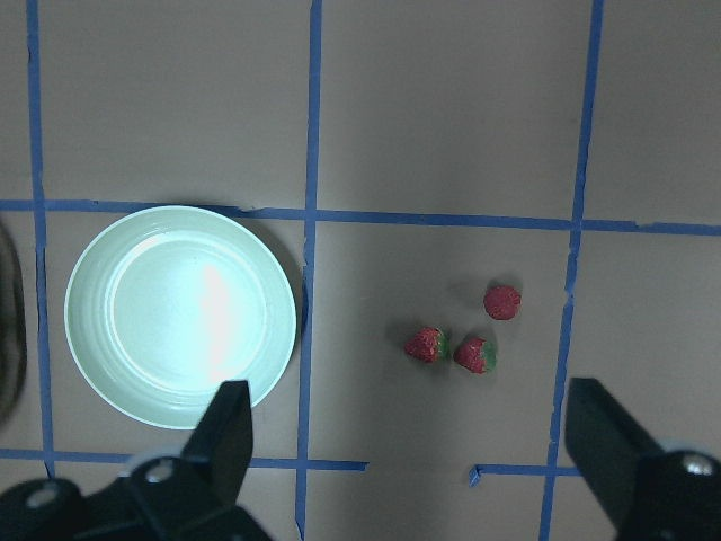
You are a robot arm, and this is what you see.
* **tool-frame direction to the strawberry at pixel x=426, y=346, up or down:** Down
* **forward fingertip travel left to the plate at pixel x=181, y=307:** 30 cm
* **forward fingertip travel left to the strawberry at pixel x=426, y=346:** 28 cm
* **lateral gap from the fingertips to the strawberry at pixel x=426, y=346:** 3 cm right
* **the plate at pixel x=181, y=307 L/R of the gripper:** Left
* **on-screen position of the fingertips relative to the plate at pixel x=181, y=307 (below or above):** Below
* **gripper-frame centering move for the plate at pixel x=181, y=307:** 18 cm left, 6 cm down
